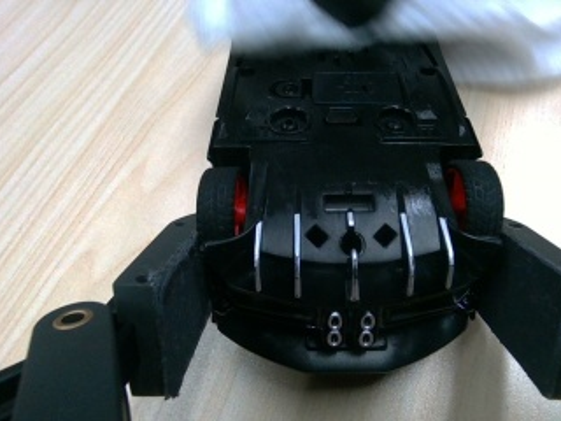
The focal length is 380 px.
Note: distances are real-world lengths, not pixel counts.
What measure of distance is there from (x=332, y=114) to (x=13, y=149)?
0.529 ft

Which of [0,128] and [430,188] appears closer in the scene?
[430,188]

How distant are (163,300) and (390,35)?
0.095 meters

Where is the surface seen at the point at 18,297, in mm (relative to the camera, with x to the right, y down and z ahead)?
(-92, 31, 141)

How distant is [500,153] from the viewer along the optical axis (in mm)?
123

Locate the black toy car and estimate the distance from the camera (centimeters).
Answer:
(344, 218), 7.2 centimeters

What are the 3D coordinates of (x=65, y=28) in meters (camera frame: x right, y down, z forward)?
(-0.120, -0.102, 0.222)

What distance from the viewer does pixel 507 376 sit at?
0.093m

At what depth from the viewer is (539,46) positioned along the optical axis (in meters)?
0.133

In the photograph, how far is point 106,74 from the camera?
0.193 meters

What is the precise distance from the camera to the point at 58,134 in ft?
0.586

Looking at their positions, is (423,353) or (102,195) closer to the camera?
(423,353)

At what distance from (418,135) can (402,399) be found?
67 millimetres

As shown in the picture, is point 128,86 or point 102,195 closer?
point 102,195

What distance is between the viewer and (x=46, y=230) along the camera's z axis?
0.501 feet

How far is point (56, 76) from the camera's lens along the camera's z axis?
201 mm

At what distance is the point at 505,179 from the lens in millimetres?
118

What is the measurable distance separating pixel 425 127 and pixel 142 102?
0.135 meters
